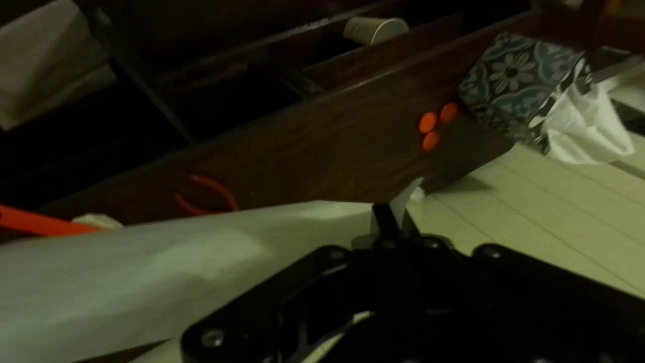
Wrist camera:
Estimate the camera's range to the spot at (562,60).
A: 12.0 inches
B: 29.1 inches
C: 18.7 inches
D: 45.4 inches
Answer: C: 18.7 inches
In this picture, how far from the camera is the spot at (619,229)?
A: 14.5 inches
B: 22.8 inches
C: 56.3 inches
D: 35.8 inches
Answer: B: 22.8 inches
How far away does the spot at (288,34) sit from the point where this was shot?
A: 14.8 inches
B: 25.7 inches
Answer: B: 25.7 inches
I want to know how far the spot at (566,245) is from the camera.
A: 35.5 inches
B: 22.4 inches
Answer: B: 22.4 inches
Estimate how far from the lens the spot at (266,141) is.
A: 18.0 inches
B: 31.4 inches
Answer: A: 18.0 inches
What depth would a depth sensor at the camera report for the spot at (437,152)?
A: 46.4 inches
B: 7.2 inches
C: 13.3 inches
D: 24.9 inches
Answer: D: 24.9 inches
Let me know whether the spot at (371,89) is farther from the camera than 40 inches.
A: No
B: Yes
Answer: A: No
